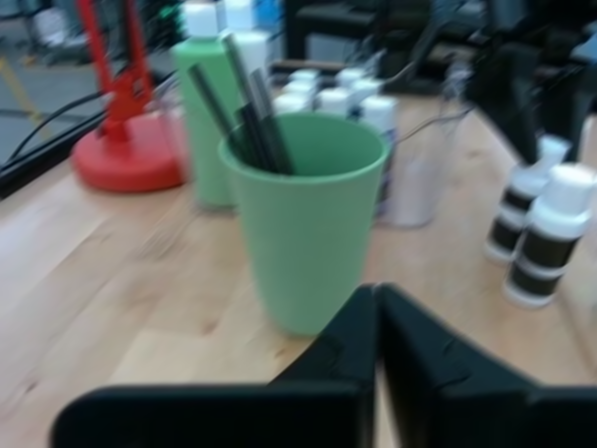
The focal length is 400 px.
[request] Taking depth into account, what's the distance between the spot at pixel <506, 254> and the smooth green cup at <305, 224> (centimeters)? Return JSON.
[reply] {"estimate_cm": 19.7}
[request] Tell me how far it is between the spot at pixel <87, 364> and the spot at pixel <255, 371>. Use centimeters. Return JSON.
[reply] {"estimate_cm": 10.1}
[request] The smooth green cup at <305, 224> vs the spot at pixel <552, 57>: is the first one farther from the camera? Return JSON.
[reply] {"estimate": false}
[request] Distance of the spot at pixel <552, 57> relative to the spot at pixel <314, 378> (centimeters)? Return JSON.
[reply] {"estimate_cm": 31.8}
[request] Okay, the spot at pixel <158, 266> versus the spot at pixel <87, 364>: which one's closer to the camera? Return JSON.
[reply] {"estimate": "spot at pixel <87, 364>"}
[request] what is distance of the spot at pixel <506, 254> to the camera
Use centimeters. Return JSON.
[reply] {"estimate_cm": 30.6}
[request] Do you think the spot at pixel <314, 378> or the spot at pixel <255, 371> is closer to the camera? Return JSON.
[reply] {"estimate": "spot at pixel <314, 378>"}
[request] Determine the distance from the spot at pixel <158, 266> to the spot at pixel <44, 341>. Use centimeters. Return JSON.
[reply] {"estimate_cm": 8.7}
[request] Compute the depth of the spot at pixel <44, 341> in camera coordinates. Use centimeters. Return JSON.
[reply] {"estimate_cm": 26.6}
